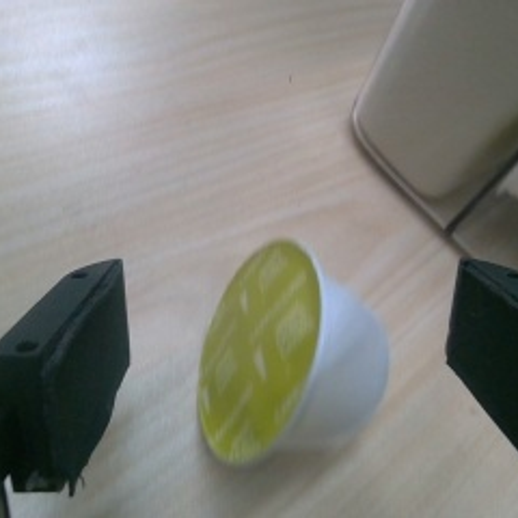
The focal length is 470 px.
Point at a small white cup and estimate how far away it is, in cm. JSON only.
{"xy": [294, 359], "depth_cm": 9.1}
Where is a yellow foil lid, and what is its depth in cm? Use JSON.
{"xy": [262, 335], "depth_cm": 10.5}
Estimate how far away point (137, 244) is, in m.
0.154
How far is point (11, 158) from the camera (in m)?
0.161
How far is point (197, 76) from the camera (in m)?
0.211
